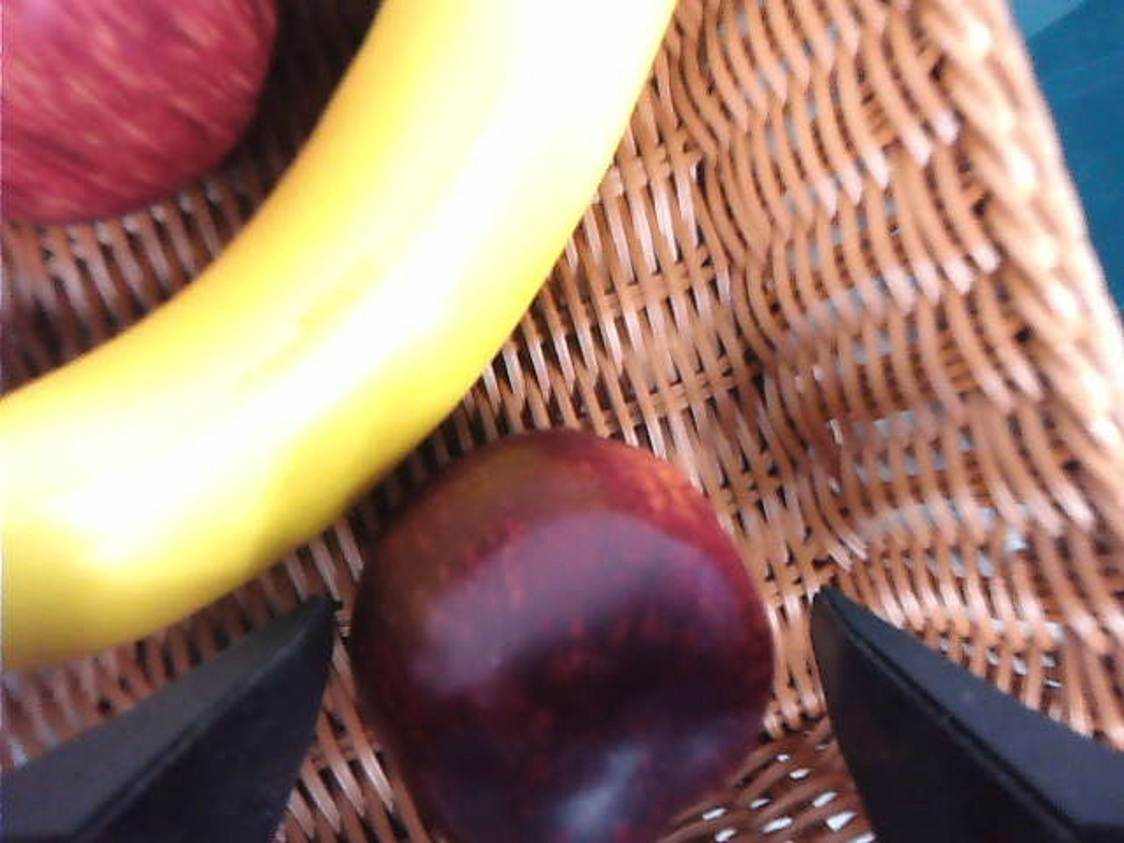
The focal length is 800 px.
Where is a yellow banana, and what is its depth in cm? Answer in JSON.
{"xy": [353, 317], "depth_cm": 11.3}
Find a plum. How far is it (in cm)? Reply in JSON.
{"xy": [562, 634], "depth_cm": 9.6}
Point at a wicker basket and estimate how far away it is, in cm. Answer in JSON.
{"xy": [843, 352], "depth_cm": 14.5}
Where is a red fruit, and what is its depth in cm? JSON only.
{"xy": [123, 90], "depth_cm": 10.5}
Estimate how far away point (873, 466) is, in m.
0.15
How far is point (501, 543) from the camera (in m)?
0.10
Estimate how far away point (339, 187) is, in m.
0.12
